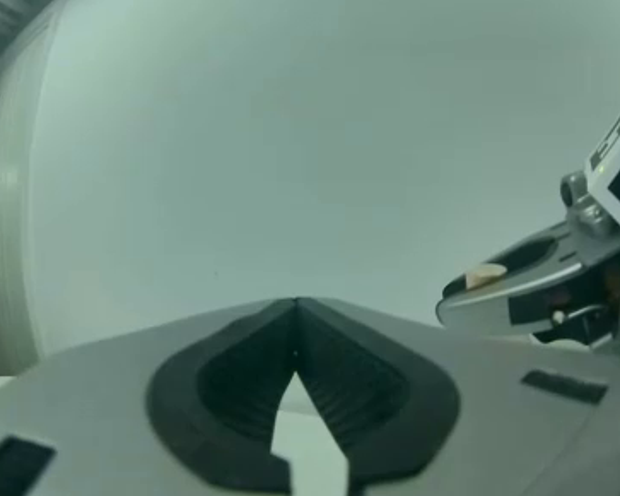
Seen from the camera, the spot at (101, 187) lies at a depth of 35.8 centimetres.
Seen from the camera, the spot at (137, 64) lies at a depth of 30.8 centimetres.
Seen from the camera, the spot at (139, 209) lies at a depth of 36.0 centimetres.
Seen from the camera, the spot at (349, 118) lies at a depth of 31.0 centimetres.
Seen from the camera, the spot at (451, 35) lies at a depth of 27.0 centimetres.
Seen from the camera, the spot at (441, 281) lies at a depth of 34.8 centimetres.
